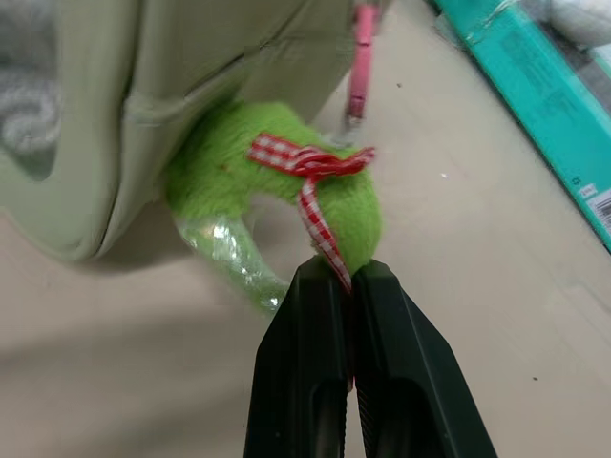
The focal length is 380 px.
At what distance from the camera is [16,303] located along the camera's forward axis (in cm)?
11.2

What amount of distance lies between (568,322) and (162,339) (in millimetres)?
221

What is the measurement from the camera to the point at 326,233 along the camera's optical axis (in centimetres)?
7.8

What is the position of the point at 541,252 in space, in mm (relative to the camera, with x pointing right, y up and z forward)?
(157, -15, 246)

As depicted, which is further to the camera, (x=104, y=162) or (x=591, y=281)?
(x=591, y=281)

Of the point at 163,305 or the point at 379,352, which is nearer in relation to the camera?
the point at 379,352

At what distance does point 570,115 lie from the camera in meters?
0.297

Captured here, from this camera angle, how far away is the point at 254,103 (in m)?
0.100

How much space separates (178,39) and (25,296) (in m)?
0.095

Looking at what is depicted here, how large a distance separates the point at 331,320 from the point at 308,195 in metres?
0.026

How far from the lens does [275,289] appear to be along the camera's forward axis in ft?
0.328

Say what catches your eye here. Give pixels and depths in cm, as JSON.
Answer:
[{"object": "green plush keychain", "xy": [277, 182], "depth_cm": 8.6}]

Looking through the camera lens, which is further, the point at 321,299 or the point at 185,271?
the point at 185,271

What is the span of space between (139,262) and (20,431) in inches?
2.21

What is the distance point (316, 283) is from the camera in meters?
0.075

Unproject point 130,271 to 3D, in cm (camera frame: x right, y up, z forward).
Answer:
(-5.9, -1.5, 13.0)

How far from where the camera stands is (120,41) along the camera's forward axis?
0.207 ft

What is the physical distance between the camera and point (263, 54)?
0.300 feet
